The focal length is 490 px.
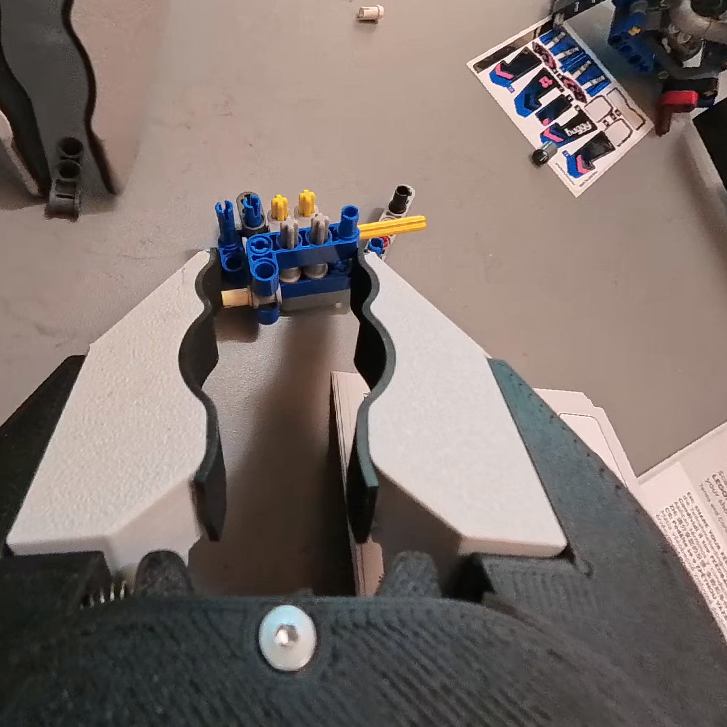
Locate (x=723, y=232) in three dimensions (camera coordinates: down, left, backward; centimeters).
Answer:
(-7.0, -17.6, -27.1)

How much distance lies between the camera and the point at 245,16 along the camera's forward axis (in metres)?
0.17

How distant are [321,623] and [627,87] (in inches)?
12.17

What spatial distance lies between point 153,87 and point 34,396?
126 mm

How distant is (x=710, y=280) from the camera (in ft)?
0.84

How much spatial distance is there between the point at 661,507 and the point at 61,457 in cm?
20.7

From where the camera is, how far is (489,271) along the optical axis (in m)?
0.20

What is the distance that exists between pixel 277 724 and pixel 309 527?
101mm

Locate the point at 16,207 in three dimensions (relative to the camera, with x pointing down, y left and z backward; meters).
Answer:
(-0.046, 0.102, -0.123)

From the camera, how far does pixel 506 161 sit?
0.708ft

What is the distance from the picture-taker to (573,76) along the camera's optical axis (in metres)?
0.25

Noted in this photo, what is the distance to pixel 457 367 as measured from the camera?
95 millimetres

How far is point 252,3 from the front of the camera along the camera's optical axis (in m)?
0.17

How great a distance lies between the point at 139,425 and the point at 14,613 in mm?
28

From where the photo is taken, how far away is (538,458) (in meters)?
0.08

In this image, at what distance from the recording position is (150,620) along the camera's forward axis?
52 millimetres

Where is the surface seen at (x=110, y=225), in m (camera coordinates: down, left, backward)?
(-0.043, 0.079, -0.134)
